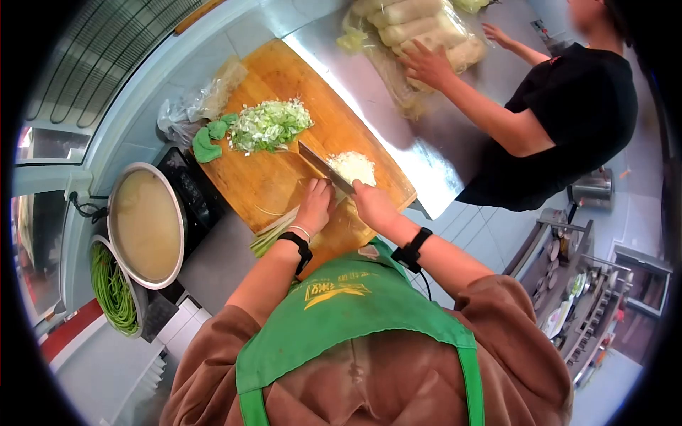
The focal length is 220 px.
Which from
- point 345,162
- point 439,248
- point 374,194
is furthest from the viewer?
point 345,162

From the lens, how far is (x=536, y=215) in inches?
67.34

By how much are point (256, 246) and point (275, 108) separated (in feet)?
1.232

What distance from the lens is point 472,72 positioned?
0.703 metres

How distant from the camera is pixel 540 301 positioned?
1540 millimetres

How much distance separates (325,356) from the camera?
16.3 cm

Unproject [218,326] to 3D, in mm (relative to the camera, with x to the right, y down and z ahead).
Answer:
(-161, 143, 217)

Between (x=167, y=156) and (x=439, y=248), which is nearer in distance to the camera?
(x=439, y=248)

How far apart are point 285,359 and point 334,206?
46.8 cm

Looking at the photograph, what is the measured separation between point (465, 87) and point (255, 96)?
1.795ft

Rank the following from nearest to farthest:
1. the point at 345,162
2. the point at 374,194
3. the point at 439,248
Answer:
1. the point at 439,248
2. the point at 374,194
3. the point at 345,162

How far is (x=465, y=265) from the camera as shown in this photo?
314 millimetres

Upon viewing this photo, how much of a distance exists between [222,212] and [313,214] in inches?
10.94

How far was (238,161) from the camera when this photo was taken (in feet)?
1.766

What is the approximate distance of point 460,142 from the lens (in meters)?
0.640

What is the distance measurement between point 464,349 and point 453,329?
0.026 meters

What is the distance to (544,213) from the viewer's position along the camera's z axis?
1707mm

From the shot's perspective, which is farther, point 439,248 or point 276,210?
point 276,210

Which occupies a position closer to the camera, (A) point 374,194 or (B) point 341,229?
(A) point 374,194

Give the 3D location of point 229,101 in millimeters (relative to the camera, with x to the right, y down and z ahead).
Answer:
(-336, -325, 506)

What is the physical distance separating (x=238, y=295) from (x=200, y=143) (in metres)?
0.425

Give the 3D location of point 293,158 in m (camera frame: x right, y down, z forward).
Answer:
(-0.141, -0.147, 0.560)

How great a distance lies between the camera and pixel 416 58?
1.544 ft
